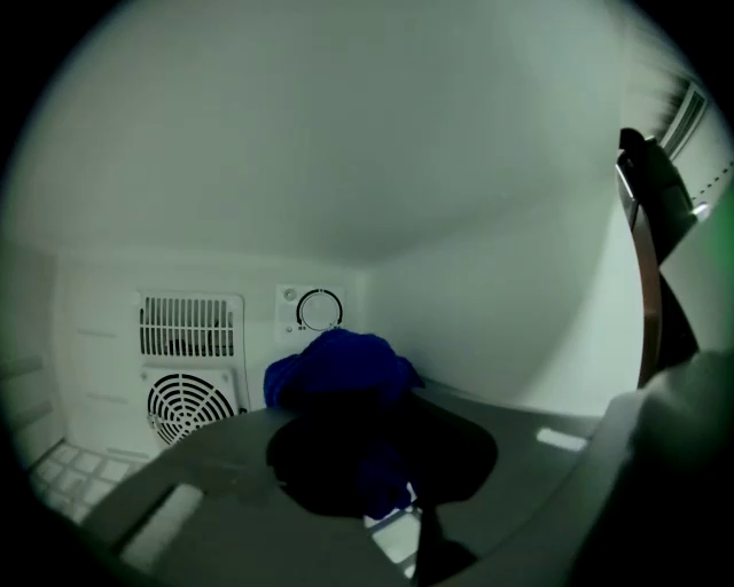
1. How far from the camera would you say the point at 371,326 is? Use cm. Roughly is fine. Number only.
18
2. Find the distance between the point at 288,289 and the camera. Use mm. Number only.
148
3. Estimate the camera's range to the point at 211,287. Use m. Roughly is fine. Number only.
0.11
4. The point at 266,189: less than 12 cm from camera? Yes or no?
yes
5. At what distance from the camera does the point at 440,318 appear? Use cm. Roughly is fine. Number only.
11
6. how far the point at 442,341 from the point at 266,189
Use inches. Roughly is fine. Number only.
5
